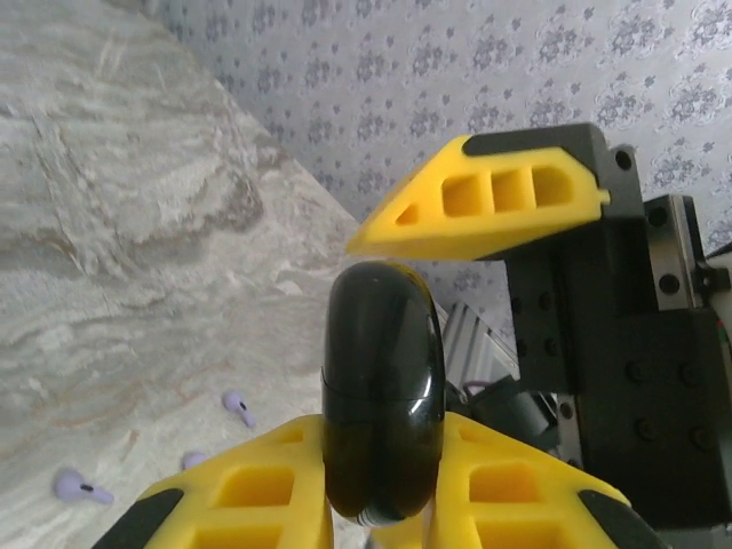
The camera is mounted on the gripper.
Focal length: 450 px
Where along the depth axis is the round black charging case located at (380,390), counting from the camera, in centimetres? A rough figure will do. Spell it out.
Seven centimetres.

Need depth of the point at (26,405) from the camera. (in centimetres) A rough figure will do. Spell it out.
Twenty-eight centimetres.

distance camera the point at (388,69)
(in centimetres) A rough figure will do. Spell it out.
Sixty-eight centimetres.

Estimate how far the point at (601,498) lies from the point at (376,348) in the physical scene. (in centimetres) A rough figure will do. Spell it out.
Four centimetres.

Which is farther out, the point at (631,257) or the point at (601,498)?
The point at (631,257).

